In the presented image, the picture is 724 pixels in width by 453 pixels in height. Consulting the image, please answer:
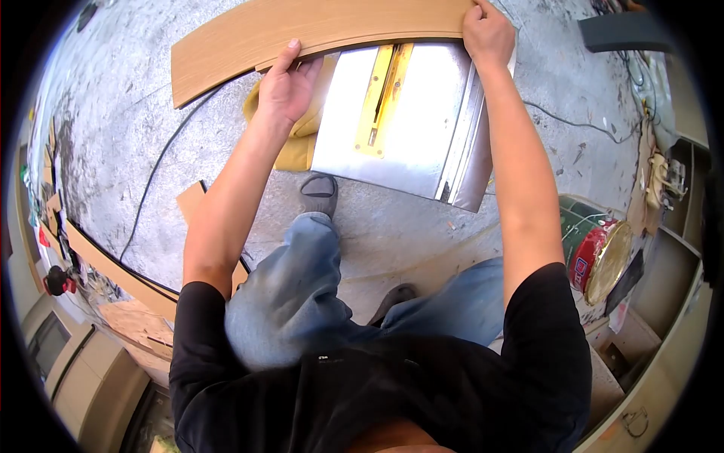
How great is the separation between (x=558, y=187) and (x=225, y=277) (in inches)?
42.06

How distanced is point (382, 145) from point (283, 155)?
0.377 meters

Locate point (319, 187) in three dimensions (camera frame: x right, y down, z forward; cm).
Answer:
(-12.2, -11.0, 61.5)

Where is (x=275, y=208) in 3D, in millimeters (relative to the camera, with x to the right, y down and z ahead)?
(-273, -63, 678)

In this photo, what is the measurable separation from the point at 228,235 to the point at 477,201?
1.363 ft

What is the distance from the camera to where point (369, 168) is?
14.12 inches

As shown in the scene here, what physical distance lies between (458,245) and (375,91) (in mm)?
584

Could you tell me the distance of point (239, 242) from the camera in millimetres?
326

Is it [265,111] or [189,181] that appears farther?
[189,181]

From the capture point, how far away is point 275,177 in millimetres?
638

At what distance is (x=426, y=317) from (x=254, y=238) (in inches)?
22.59

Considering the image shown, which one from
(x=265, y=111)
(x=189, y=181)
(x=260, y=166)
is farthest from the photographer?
(x=189, y=181)

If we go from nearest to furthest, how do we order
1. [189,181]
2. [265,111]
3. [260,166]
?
[265,111] < [260,166] < [189,181]

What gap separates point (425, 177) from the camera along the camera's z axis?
365 mm

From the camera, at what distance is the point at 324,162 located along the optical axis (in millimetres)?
353

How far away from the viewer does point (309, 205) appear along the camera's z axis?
2.033 ft

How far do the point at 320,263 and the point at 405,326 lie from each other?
0.234m

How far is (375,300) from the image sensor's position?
31.33 inches

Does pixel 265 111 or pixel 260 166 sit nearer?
pixel 265 111

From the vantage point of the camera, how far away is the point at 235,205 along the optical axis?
0.972 feet

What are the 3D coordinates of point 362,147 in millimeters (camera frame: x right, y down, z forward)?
(-3, -125, 347)

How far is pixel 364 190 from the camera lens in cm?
66.9
